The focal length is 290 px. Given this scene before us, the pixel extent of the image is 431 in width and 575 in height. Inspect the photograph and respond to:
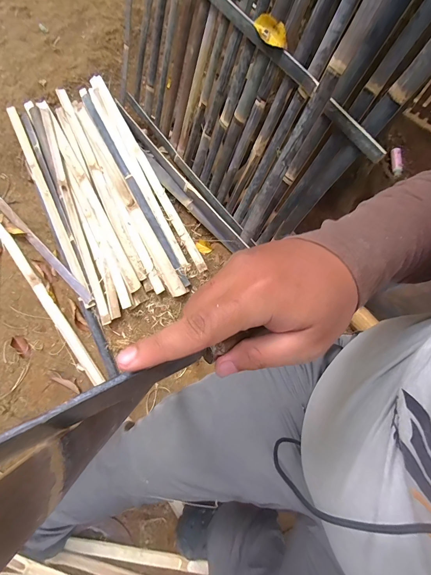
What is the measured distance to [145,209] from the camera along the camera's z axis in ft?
3.20

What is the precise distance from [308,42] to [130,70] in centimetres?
100.3

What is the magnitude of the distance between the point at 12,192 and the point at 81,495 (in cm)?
99.3

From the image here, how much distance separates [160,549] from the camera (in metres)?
0.73

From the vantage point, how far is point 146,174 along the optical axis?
1.02 meters

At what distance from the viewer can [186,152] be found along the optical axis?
983 millimetres

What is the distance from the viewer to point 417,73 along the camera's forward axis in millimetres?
463

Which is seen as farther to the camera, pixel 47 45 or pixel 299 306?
pixel 47 45

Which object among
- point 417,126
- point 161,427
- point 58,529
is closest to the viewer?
point 161,427

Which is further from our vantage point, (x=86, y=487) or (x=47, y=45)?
(x=47, y=45)

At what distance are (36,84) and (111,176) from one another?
0.58 metres

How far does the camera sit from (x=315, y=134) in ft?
2.05

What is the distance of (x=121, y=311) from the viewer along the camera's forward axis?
889 mm

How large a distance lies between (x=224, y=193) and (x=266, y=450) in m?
0.73

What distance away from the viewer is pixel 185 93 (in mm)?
888

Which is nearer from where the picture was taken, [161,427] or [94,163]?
[161,427]

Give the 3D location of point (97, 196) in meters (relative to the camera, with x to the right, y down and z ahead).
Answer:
(-0.414, -0.318, 1.005)

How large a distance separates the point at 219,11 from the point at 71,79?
2.726 ft

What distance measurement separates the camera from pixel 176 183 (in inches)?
39.05

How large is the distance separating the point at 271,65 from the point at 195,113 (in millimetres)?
303

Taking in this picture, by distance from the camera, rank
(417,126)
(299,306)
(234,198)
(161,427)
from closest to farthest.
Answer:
1. (299,306)
2. (161,427)
3. (234,198)
4. (417,126)

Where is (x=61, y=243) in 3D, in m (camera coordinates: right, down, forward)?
(-0.509, -0.147, 0.953)

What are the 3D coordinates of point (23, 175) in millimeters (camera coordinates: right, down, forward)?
(-708, -411, 1062)
